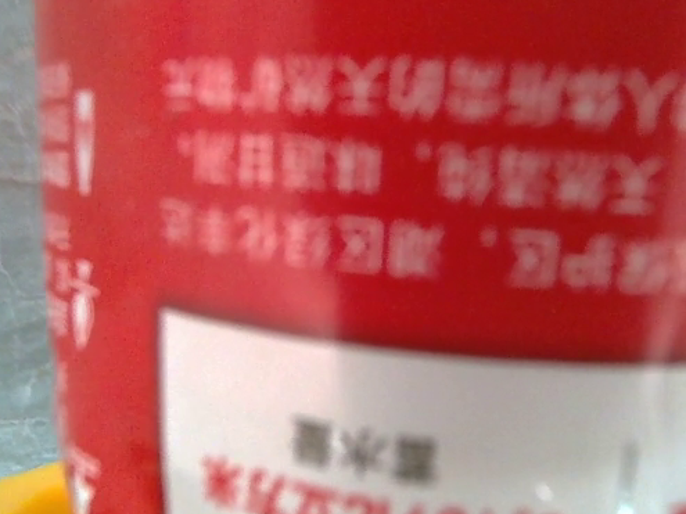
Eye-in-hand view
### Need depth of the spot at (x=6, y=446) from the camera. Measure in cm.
15.2

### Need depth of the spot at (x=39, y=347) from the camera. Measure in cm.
15.6

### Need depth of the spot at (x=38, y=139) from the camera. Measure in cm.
16.2

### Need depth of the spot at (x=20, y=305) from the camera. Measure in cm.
15.7

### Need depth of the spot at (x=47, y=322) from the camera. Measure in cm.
15.7

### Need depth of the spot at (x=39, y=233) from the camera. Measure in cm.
15.9

